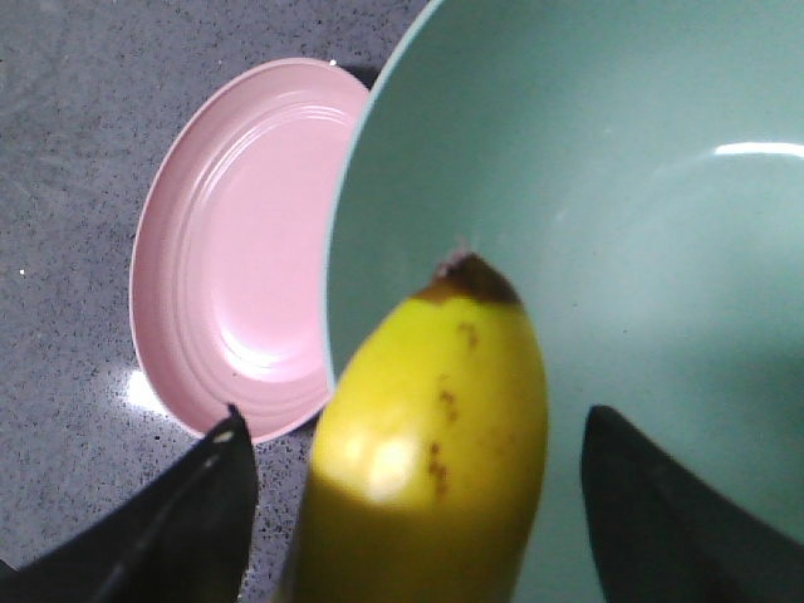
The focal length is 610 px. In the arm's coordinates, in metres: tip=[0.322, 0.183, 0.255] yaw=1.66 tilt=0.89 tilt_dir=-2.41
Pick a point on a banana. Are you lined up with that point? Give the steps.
Banana: at (420, 499)
Spot straight below the gripper: (410, 455)
Error right in the image ~ 0.015 m
Error up in the image ~ -0.007 m
Image right, in the arm's axes = (cos(yaw), sin(yaw)) = (cos(1.66), sin(1.66)) = (-0.089, 0.996)
Image up, in the arm's axes = (-sin(yaw), cos(yaw)) = (-0.996, -0.089)
Move = error right * image right + error up * image up = 0.015 * (-0.089, 0.996) + (-0.007) * (-0.996, -0.089) = (0.006, 0.016) m
New position = tip + move = (0.322, 0.183) + (0.006, 0.016) = (0.328, 0.199) m
Length of the move = sqrt(0.006**2 + 0.016**2) = 0.017 m
Lined up (within 0.02 m)? 0.017 < 0.02, so yes
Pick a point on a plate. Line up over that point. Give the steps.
Plate: at (228, 263)
Spot straight below the gripper: (410, 455)
Error right in the image ~ -0.212 m
Error up in the image ~ 0.122 m
Image right, in the arm's axes = (cos(yaw), sin(yaw)) = (cos(1.66), sin(1.66)) = (-0.089, 0.996)
Image up, in the arm's axes = (-sin(yaw), cos(yaw)) = (-0.996, -0.089)
Move = error right * image right + error up * image up = -0.212 * (-0.089, 0.996) + 0.122 * (-0.996, -0.089) = (-0.103, -0.222) m
New position = tip + move = (0.322, 0.183) + (-0.103, -0.222) = (0.219, -0.039) m
Length of the move = sqrt((-0.103)**2 + (-0.222)**2) = 0.245 m
Already lined up (within 0.02 m)? 0.245 >= 0.02, so no
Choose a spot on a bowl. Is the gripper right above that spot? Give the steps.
Bowl: at (609, 147)
Spot straight below the gripper: (410, 455)
Error right in the image ~ 0.017 m
Error up in the image ~ 0.106 m
Image right, in the arm's axes = (cos(yaw), sin(yaw)) = (cos(1.66), sin(1.66)) = (-0.089, 0.996)
Image up, in the arm's axes = (-sin(yaw), cos(yaw)) = (-0.996, -0.089)
Move = error right * image right + error up * image up = 0.017 * (-0.089, 0.996) + 0.106 * (-0.996, -0.089) = (-0.107, 0.007) m
New position = tip + move = (0.322, 0.183) + (-0.107, 0.007) = (0.215, 0.190) m
Length of the move = sqrt((-0.107)**2 + 0.007**2) = 0.107 m
Lined up (within 0.02 m)? 0.107 >= 0.02, so no
